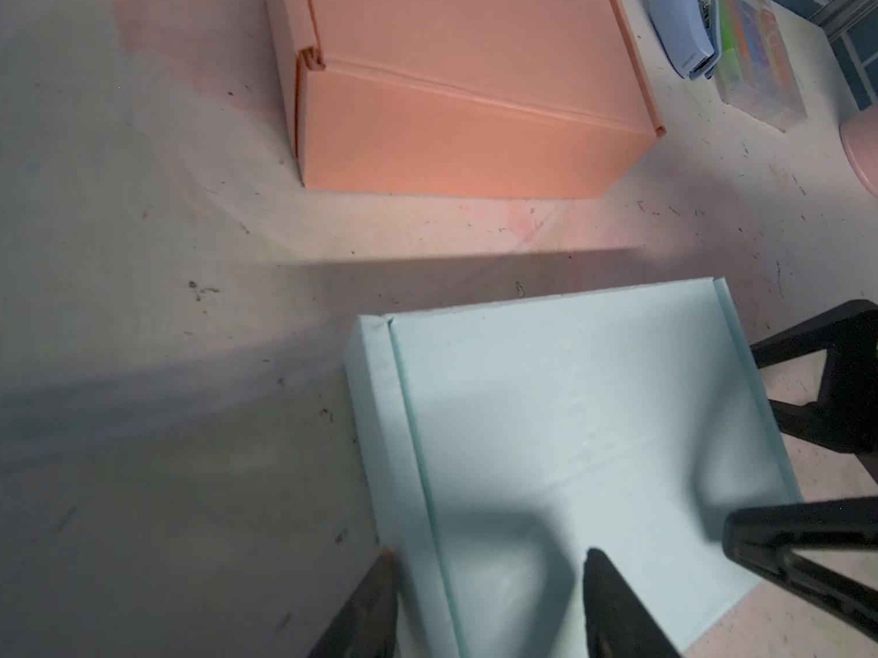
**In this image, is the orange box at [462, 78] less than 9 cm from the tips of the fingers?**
nope

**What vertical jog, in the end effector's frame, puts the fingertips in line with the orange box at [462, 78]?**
up 10.3 cm

